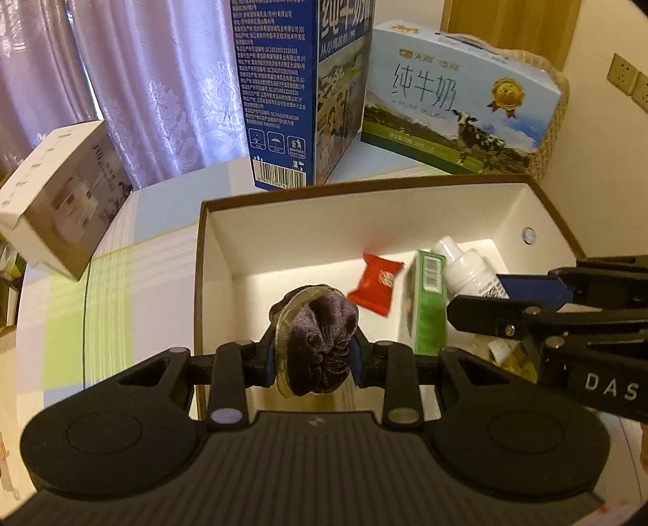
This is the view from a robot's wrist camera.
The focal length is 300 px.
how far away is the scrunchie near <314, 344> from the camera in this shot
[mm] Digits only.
122
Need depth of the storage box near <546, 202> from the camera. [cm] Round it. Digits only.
25
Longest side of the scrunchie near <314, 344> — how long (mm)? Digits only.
50
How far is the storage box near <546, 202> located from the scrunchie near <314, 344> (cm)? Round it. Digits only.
30
